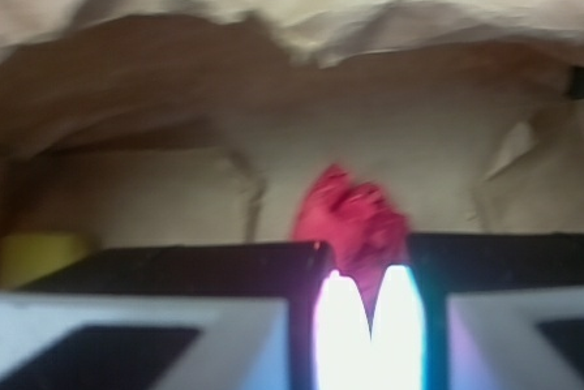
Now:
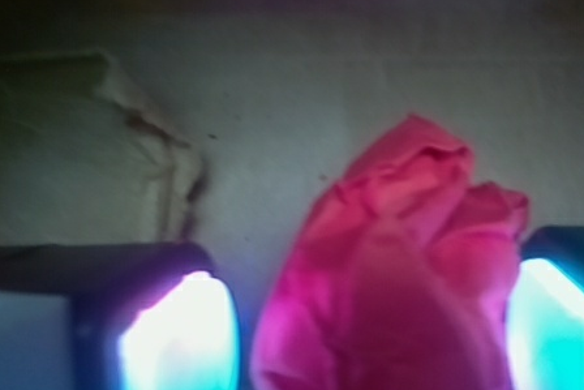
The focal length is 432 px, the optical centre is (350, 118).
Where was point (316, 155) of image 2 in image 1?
[312, 176]
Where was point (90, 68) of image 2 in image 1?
[210, 143]
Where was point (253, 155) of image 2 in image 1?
[283, 178]
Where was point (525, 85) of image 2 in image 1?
[426, 132]
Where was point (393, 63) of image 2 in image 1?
[350, 126]
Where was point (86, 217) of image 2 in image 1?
[216, 208]
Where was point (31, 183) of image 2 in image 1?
[192, 194]
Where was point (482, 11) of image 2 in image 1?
[399, 94]
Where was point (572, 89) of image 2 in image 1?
[455, 131]
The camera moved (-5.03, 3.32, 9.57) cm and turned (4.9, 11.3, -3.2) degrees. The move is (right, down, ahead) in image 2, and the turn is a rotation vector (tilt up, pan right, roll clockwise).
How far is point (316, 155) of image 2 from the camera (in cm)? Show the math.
In image 1: (312, 176)
Lens distortion: small
Corrected for the turn = (312, 176) rotated by (-4.9, -11.3, 3.2) degrees = (218, 212)
Shift in x = 218 − 316 = -98 px
Pixels from centre = 218 − 350 = -132 px
Depth = (focal length × move right − pixels from centre × move ahead) / shift = (432 × (-5.03) − (-132) × 9.57) / (-98) = (-2172.96 − (-1263.24)) / (-98) = -909.72 / (-98) = 9.3 cm
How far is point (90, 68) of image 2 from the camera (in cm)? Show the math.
In image 1: (210, 143)
Lens distortion: too large to triangulate
Depth by eye ≈ 8.6 cm
